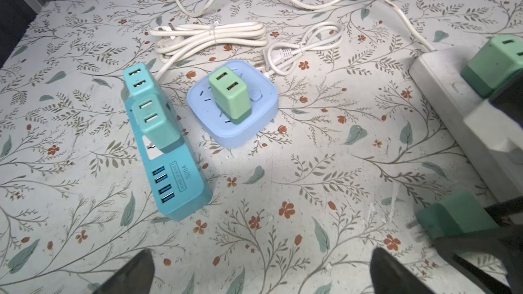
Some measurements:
Of the left or right border of the picture, which does the white power strip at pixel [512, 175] sit nearer to?
=> Right.
For a viewer looking at a mirror reflection of this photo, which item sits on the right-hand side, the plug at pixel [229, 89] or the white power strip?
=> The plug.
Ranked by vertical place in the image, with rank 1 nearest the top edge, which of the white power strip or the plug has the lower-numbered rank?
=> The plug.
